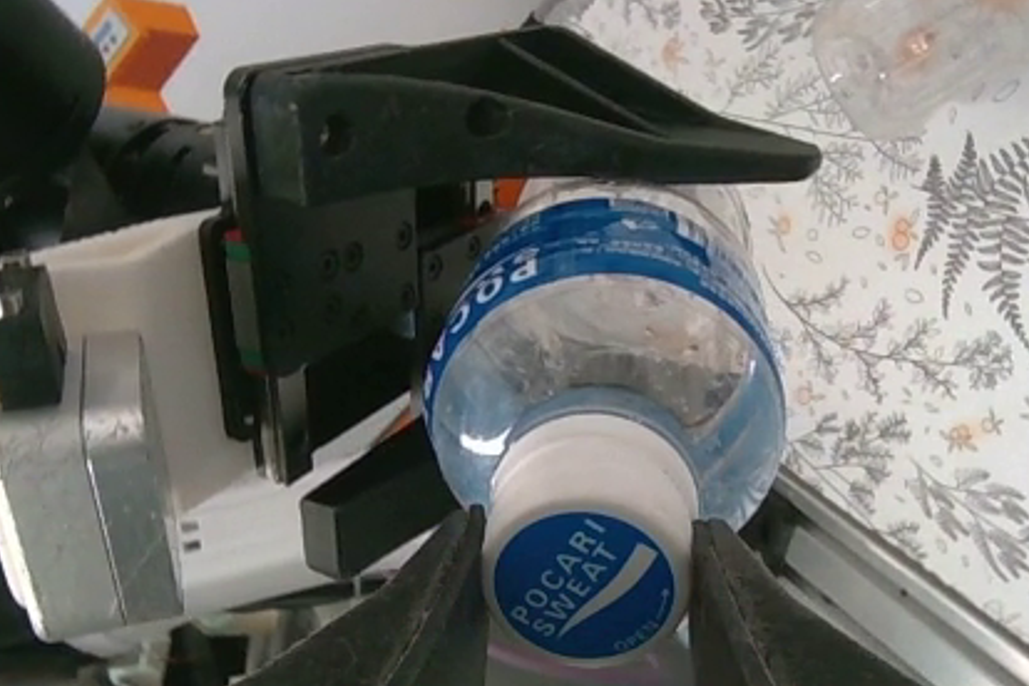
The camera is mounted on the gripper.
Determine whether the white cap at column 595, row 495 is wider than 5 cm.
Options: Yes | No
No
